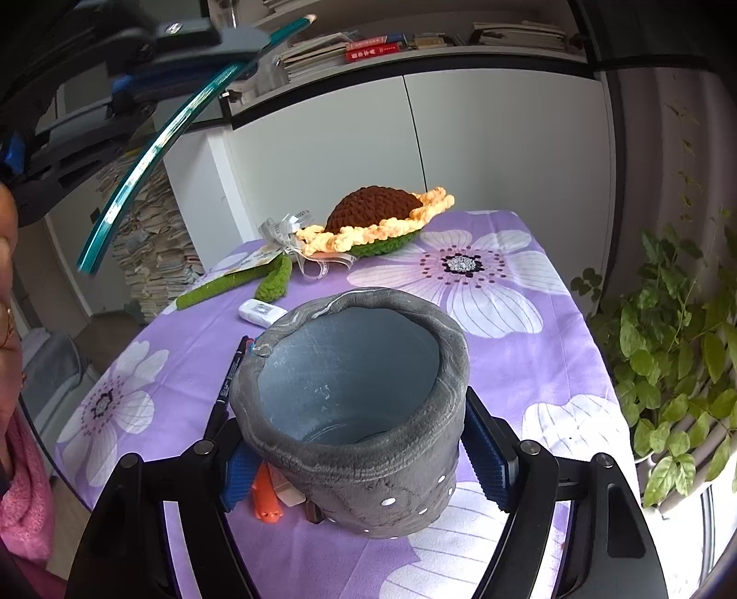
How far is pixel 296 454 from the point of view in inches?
2.43

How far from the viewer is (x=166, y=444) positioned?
0.177 meters

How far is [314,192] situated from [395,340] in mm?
718

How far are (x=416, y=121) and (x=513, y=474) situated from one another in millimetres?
699

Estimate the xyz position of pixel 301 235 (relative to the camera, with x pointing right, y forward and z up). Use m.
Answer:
(-0.086, 0.365, 0.107)

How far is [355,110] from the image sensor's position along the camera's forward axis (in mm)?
558

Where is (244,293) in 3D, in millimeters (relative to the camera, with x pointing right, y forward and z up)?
(-171, 372, 30)

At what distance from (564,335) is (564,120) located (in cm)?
63.0

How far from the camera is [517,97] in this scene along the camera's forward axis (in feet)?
1.453

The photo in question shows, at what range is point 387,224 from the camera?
0.276m

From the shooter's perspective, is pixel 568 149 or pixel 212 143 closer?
pixel 568 149

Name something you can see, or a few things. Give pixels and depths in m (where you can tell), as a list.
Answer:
- purple flowered tablecloth (529, 368): 0.173 m
- black marker (228, 382)
- grey pen pot (354, 409): 0.127 m

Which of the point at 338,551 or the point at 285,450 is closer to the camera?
the point at 285,450

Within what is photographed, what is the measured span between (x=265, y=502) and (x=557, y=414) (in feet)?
0.583

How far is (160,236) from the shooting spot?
976 millimetres

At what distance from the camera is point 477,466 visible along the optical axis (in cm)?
8.4

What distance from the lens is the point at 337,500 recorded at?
67 millimetres

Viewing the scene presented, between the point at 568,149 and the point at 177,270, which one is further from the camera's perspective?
the point at 177,270
